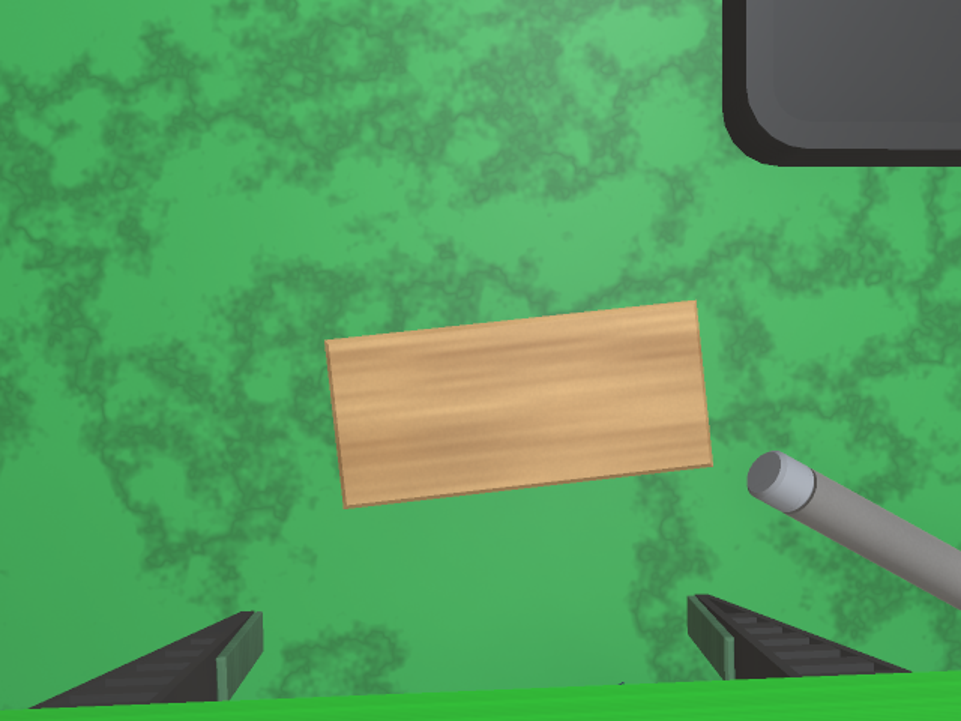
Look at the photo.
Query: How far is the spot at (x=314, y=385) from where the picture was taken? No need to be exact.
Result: approx. 0.14 meters
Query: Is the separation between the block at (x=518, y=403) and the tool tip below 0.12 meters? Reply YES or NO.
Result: YES
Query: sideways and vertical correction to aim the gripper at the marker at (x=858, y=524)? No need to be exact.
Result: 0.10 meters right, then 0.01 meters up
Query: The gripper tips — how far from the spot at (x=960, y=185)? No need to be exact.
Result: approx. 0.18 meters
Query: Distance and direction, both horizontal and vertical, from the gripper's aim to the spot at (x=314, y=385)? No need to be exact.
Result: 0.05 meters left, then 0.05 meters up
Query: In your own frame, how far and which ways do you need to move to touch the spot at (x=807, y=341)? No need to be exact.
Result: 0.09 meters right, then 0.06 meters up, then 0.03 meters forward
